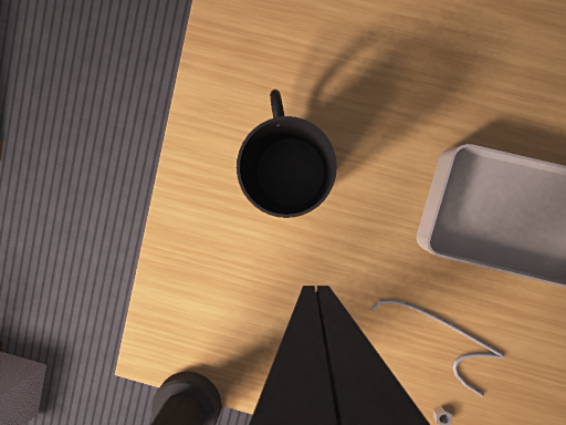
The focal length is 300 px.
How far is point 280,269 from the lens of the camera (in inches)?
15.24

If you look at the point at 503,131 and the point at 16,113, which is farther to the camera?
the point at 16,113

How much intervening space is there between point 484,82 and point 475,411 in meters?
0.41

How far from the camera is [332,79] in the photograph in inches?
14.23

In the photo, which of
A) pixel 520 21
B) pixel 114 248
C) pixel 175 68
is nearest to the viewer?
pixel 520 21

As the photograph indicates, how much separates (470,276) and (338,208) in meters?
0.18

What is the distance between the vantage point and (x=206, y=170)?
1.251 ft

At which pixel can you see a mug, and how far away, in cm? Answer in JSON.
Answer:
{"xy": [285, 164], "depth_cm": 37.0}

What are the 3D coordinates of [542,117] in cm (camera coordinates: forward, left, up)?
(35.1, -30.2, 11.0)

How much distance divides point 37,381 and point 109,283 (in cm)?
48.9

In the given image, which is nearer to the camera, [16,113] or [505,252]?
[505,252]

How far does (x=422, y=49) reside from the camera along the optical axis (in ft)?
1.16

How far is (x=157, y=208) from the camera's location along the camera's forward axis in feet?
1.28

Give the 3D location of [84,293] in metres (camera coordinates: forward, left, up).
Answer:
(1.193, 0.784, -0.321)

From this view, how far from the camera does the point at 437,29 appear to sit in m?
0.35

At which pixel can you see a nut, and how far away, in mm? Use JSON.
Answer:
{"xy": [440, 412], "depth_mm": 382}

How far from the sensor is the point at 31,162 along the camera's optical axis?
1.16m

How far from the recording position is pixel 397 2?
34.9 cm

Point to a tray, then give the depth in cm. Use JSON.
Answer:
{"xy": [498, 213], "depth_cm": 36.1}

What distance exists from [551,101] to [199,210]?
1.434ft
